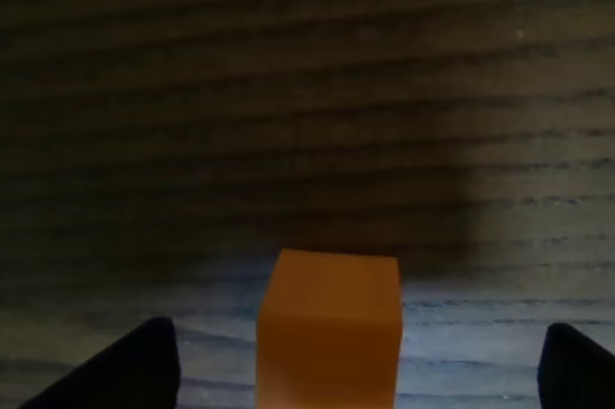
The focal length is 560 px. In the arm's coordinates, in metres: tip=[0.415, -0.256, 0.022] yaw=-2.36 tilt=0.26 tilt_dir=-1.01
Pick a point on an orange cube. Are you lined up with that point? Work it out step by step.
Orange cube: at (332, 306)
Spot straight below the gripper: (353, 356)
Offset right in the image ≈ -0.004 m
Offset up in the image ≈ 0.008 m
Image right, in the arm's axes = (cos(yaw), sin(yaw)) = (cos(-2.36), sin(-2.36)) = (-0.710, -0.704)
Image up, in the arm's axes = (-sin(yaw), cos(yaw)) = (0.704, -0.710)
Move = offset right * image right + offset up * image up = -0.004 * (-0.710, -0.704) + 0.008 * (0.704, -0.710) = (0.008, -0.003) m
New position = tip + move = (0.415, -0.256) + (0.008, -0.003) = (0.423, -0.259) m
Length of the move = sqrt(0.008^2 + (-0.003)^2) = 0.009 m
Lined up (within 0.02 m)? 0.009 < 0.02, so yes
